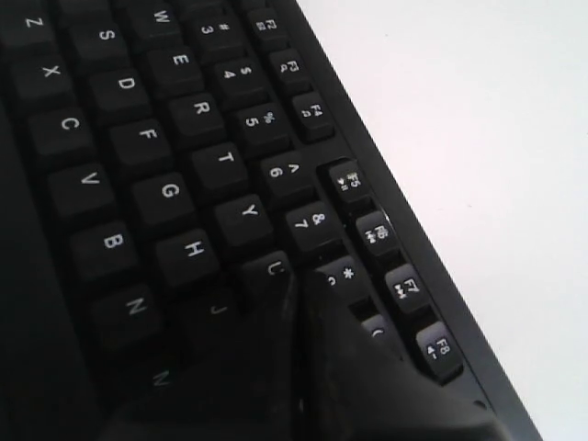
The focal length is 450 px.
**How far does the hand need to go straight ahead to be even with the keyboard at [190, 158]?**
33 mm

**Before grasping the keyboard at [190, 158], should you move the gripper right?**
No

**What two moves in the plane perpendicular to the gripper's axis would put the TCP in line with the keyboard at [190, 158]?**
32 mm left, 38 mm up

